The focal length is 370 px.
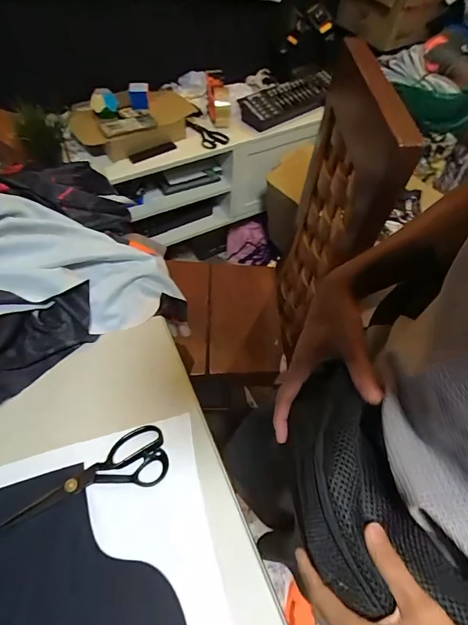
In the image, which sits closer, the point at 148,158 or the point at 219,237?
the point at 148,158

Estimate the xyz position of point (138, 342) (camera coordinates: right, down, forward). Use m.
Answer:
(-0.175, 0.055, 0.669)

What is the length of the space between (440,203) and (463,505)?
0.271 m

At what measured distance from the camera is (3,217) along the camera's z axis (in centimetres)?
58.5

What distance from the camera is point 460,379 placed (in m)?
0.218

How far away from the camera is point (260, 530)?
2.291ft

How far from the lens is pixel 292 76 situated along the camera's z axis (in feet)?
4.298

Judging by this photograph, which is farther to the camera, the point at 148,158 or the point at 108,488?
the point at 148,158

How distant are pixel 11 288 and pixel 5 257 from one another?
0.158ft

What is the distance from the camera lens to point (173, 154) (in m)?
1.128

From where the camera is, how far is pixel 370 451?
12.43 inches

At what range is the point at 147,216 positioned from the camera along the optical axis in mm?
1236

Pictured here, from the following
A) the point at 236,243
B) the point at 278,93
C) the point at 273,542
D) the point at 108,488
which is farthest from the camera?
the point at 236,243

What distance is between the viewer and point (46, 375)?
0.614 m

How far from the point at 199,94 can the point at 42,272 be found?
0.944 metres

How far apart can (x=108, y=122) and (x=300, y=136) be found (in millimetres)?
684

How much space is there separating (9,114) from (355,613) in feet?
3.982

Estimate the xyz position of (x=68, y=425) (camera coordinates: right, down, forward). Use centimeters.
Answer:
(-28.0, 19.0, 61.9)

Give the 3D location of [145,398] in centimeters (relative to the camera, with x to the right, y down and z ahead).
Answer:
(-16.2, 15.6, 67.1)

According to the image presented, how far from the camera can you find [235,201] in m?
1.448

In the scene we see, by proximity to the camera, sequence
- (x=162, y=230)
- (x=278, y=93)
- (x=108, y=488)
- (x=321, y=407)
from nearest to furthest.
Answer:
(x=321, y=407)
(x=108, y=488)
(x=278, y=93)
(x=162, y=230)

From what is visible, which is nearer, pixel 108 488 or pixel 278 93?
pixel 108 488

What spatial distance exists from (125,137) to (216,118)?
1.129 ft
